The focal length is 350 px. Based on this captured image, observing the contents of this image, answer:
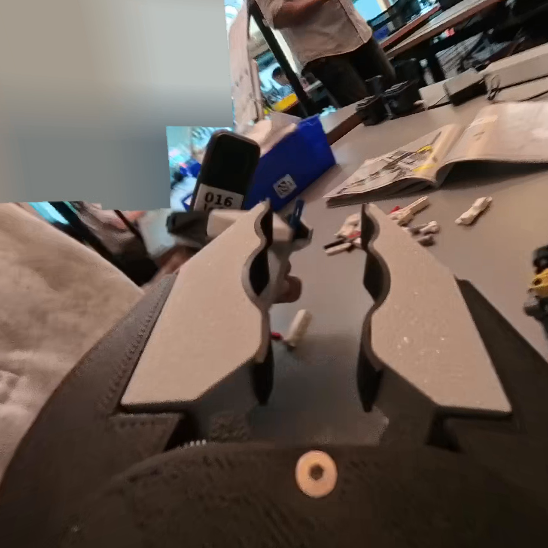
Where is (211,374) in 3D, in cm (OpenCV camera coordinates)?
(-1.2, 1.9, 7.2)

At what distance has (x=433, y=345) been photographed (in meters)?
0.072

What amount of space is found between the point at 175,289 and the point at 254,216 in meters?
0.040

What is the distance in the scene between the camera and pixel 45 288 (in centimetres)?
24.3

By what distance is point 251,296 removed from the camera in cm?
9.0

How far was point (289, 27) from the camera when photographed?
5.188 feet

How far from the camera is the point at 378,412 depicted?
0.668ft

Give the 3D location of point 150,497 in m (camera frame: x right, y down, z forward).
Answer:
(-0.016, 0.030, 0.054)

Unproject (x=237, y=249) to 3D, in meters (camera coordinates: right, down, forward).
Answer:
(-0.010, -0.008, 0.105)

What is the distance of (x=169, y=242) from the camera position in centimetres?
82.6

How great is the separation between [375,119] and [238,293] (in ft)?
2.597

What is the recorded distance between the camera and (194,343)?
0.259 feet

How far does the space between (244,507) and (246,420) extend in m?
0.230

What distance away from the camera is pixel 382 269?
0.096 meters

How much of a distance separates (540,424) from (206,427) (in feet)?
0.196

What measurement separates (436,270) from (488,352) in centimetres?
2.8

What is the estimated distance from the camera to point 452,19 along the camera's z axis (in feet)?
4.980
